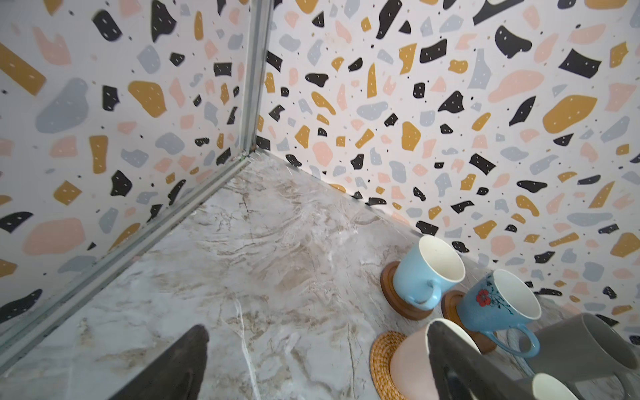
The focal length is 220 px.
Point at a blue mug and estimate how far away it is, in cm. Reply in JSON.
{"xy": [430, 271], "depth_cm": 34.1}
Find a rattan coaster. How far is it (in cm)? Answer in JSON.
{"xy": [387, 342], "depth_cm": 35.5}
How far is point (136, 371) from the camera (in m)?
0.248
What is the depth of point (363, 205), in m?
0.597
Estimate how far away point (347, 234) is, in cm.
49.2
